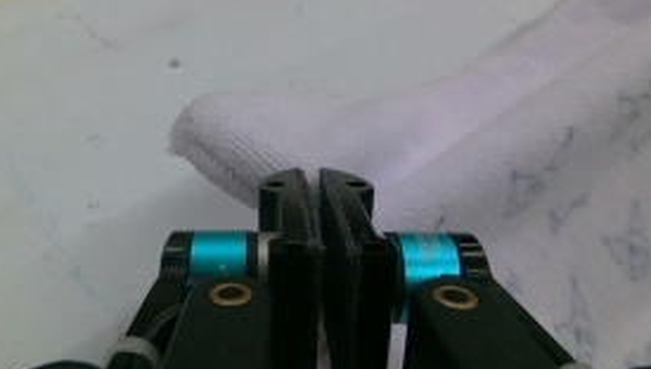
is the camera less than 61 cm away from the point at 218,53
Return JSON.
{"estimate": true}
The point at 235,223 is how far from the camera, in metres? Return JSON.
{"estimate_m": 0.197}
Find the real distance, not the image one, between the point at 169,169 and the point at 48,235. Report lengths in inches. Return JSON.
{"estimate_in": 2.1}
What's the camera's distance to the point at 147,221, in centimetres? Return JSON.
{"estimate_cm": 19.0}
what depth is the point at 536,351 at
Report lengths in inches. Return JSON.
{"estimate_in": 2.5}
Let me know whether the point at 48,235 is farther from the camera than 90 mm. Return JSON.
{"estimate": true}
